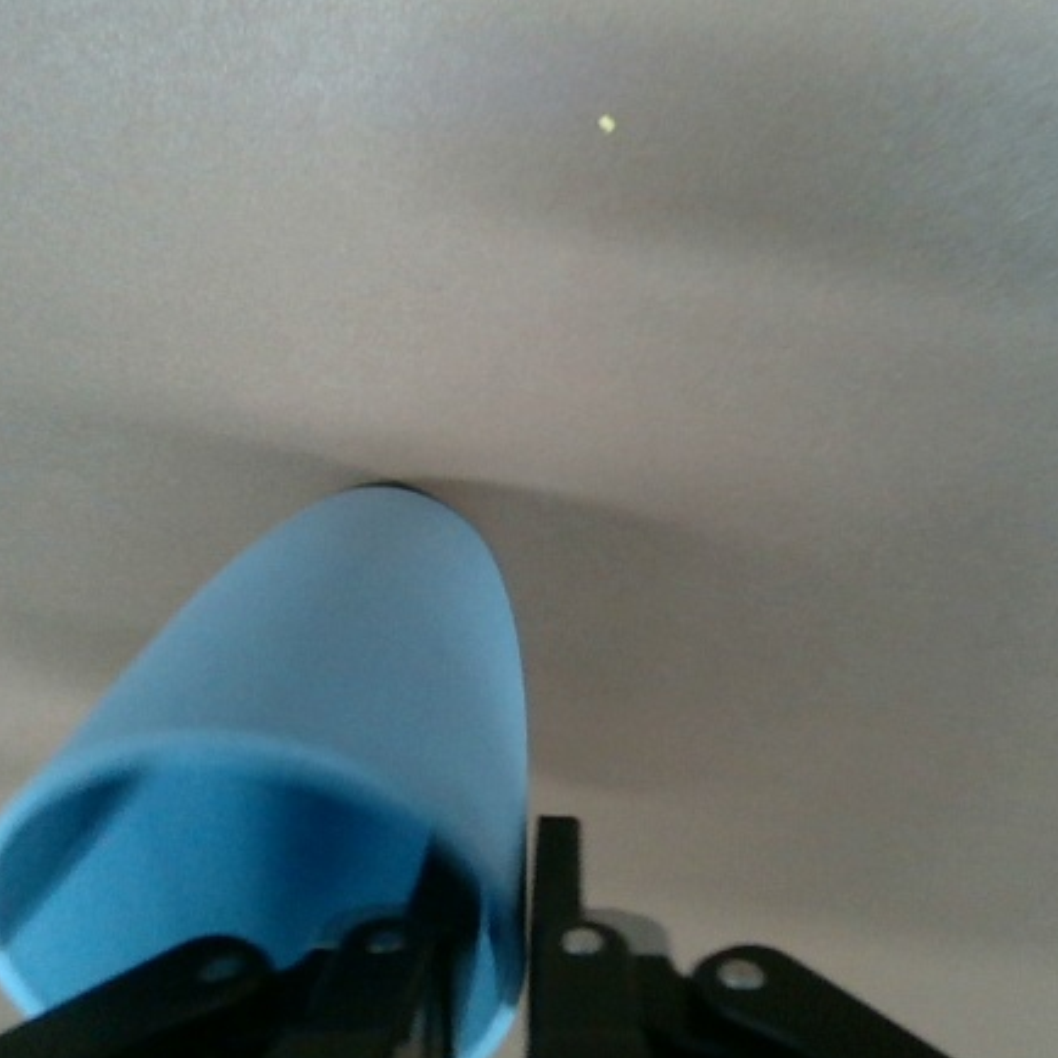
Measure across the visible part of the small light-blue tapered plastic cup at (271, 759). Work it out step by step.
Physical size ~ 6.5 cm
Opposite edges: (80, 727), (525, 803)
Size in the image = sqrt((525 - 80)**2 + (803 - 727)**2) = 451 px
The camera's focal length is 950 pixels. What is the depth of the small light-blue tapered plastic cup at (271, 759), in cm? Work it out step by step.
Depth = focal length * physical size / size in the image = 950 * 6.5 / 451 = 13.7 cm
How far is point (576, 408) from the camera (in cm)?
20.0
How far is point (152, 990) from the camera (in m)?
0.108
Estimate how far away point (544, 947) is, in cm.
12.0
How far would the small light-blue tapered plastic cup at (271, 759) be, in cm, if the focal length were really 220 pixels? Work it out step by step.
Depth = focal length * physical size / size in the image = 220 * 6.5 / 451 = 3.2 cm
